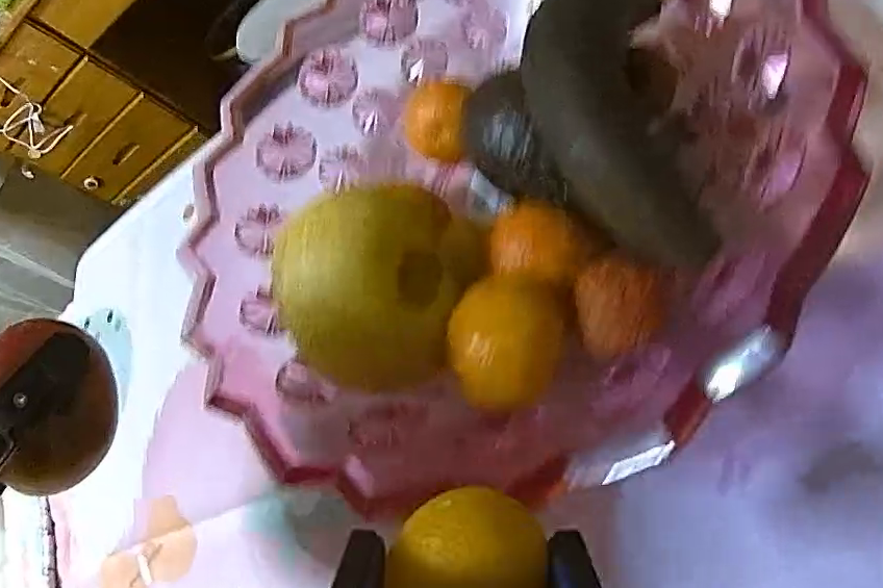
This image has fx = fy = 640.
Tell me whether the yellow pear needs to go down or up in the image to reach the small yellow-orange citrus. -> Down.
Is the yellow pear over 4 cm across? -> Yes.
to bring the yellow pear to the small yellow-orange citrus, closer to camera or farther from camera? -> Closer.
